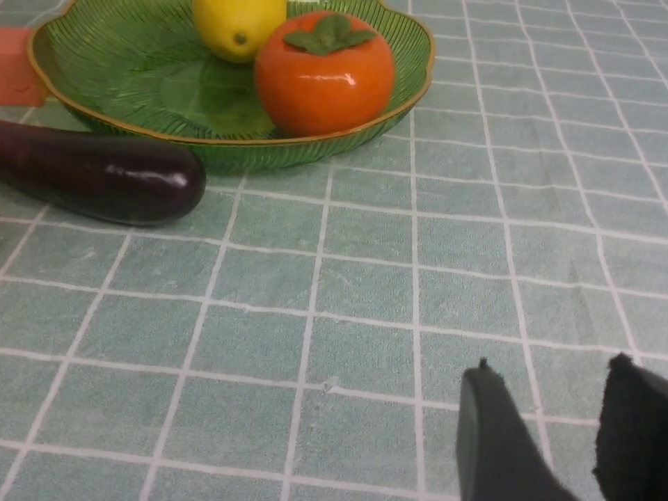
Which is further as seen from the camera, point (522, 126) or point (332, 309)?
point (522, 126)

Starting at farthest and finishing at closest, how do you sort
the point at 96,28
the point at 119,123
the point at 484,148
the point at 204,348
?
the point at 96,28, the point at 484,148, the point at 119,123, the point at 204,348

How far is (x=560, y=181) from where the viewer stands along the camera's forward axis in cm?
37.5

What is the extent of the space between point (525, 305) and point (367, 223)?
0.293 ft

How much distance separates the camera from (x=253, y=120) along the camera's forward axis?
40.0 cm

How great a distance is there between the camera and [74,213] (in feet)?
1.05

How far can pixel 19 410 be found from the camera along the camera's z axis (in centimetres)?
23.5

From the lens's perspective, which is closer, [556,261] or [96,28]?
[556,261]

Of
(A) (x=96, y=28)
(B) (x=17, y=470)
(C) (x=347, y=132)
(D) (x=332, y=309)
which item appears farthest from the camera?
(A) (x=96, y=28)

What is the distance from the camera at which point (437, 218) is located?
34.1 cm

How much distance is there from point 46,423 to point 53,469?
0.02m

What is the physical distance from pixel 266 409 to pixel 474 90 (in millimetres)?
300

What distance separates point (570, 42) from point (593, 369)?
347 mm

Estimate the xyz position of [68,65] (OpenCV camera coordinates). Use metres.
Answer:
(-0.170, -0.119, 0.401)

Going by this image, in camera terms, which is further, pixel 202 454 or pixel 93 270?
pixel 93 270

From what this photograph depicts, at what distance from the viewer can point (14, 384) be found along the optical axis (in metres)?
0.24

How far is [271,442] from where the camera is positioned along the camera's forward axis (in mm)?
234

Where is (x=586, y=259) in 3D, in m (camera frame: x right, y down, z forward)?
(0.128, 0.004, 0.326)

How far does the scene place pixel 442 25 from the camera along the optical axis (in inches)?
21.07

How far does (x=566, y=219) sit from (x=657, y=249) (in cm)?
4.7

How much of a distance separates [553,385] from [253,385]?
0.12 m

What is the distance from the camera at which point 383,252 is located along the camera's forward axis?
12.48 inches

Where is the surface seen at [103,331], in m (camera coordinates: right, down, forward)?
(-0.099, 0.035, 0.266)
